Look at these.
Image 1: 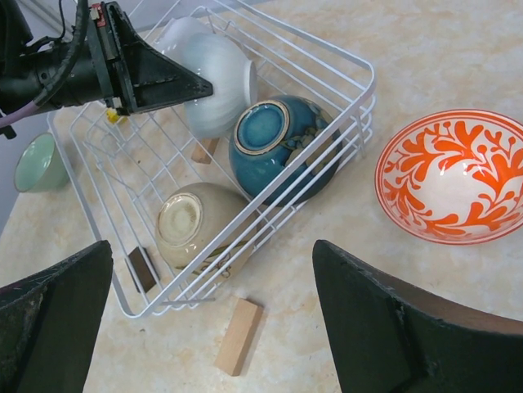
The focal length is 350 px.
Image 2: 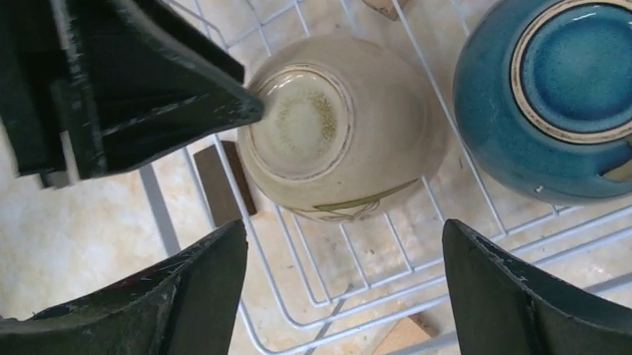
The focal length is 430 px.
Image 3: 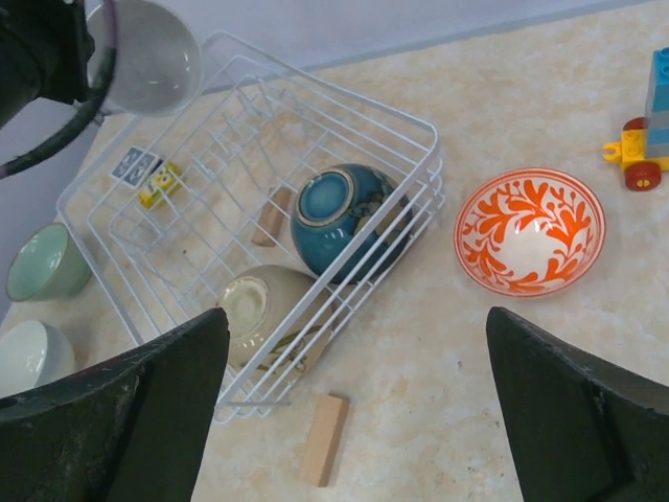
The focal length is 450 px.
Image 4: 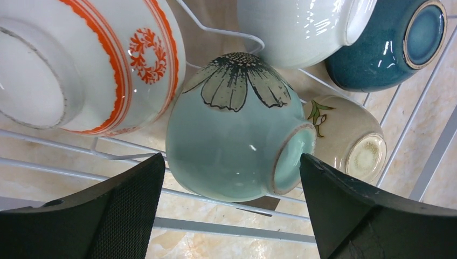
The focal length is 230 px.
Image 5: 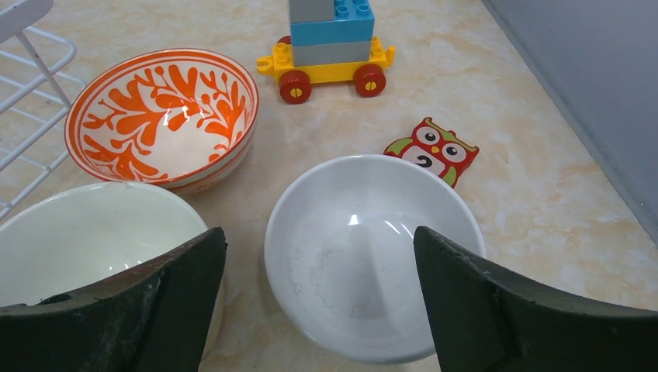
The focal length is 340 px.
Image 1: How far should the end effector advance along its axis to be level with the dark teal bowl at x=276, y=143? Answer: 17.3 centimetres
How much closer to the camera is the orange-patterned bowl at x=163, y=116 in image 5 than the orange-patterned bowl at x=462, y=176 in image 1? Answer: 5.9 centimetres
